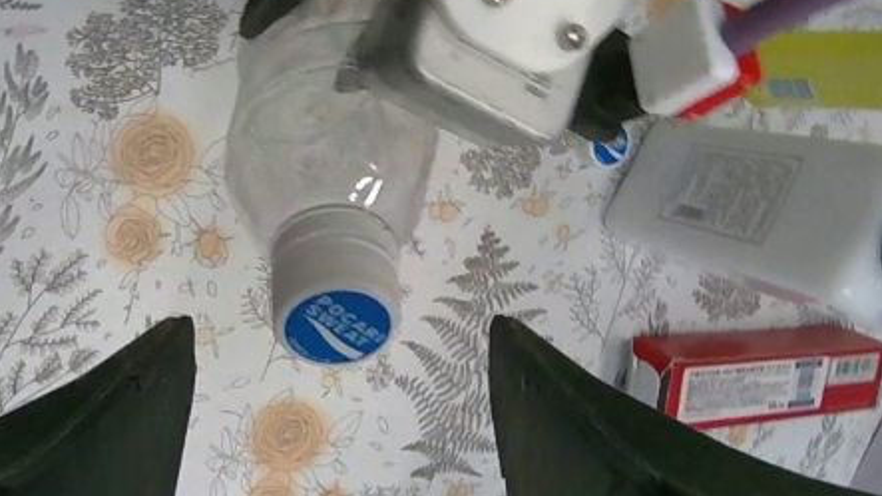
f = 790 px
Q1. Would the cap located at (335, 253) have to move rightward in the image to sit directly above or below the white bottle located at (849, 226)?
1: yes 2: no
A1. 1: yes

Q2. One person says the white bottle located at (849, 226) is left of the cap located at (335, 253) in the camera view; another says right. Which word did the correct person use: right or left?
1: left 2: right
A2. 2: right

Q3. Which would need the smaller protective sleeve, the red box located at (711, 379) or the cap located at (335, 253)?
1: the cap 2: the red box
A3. 1: the cap

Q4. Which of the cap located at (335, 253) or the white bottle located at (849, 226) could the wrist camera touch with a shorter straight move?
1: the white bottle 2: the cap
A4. 2: the cap

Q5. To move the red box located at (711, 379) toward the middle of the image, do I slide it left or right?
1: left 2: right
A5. 1: left

